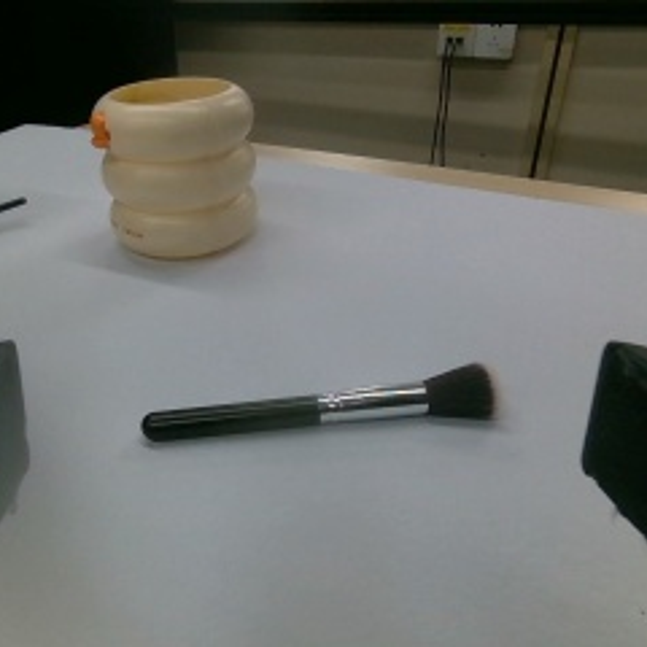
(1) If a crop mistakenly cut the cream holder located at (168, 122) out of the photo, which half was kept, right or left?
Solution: right
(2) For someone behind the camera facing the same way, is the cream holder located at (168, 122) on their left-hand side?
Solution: yes
